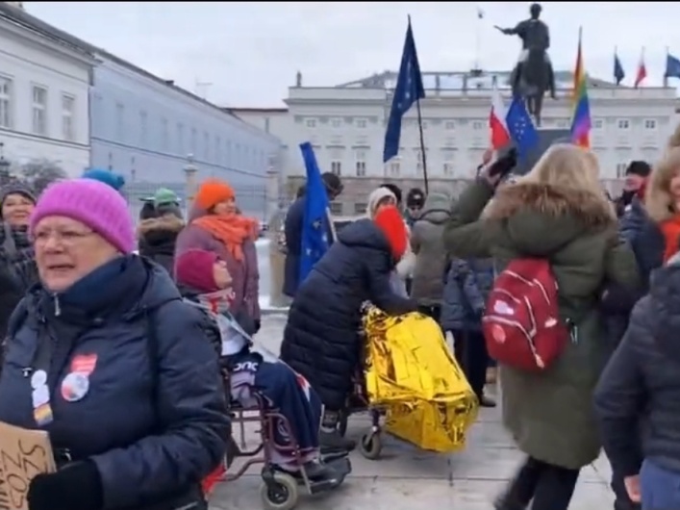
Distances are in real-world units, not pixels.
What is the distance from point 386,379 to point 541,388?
1983 millimetres

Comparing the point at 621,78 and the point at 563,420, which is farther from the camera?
the point at 621,78

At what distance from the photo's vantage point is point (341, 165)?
30.8 m

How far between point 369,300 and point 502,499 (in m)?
1.89

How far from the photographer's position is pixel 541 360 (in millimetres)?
3283

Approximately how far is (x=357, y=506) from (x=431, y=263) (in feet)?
9.07

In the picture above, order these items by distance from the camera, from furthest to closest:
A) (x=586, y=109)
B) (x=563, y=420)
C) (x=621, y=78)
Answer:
(x=621, y=78), (x=586, y=109), (x=563, y=420)

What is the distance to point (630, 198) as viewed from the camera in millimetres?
6075

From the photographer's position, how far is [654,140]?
3368 centimetres

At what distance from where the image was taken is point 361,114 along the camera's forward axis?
30.5 metres

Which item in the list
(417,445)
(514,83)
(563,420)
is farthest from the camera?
(514,83)

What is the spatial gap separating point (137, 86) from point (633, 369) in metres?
20.1

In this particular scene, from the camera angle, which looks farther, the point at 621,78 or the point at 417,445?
the point at 621,78

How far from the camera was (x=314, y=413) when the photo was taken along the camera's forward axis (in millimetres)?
4492

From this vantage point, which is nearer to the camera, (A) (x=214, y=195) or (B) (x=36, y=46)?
(A) (x=214, y=195)

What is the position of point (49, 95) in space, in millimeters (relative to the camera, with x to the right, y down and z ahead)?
(-6804, -3729, 22608)

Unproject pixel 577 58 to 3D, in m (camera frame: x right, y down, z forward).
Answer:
(3.78, -3.13, 15.38)

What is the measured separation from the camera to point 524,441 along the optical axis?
3449 mm

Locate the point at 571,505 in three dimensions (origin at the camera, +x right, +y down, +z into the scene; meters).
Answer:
(1.14, 1.24, 4.77)

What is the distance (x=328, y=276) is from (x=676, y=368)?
3314mm

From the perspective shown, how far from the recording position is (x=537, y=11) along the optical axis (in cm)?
1726

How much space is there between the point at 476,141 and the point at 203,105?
8.97 m

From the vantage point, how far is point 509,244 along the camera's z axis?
343 cm
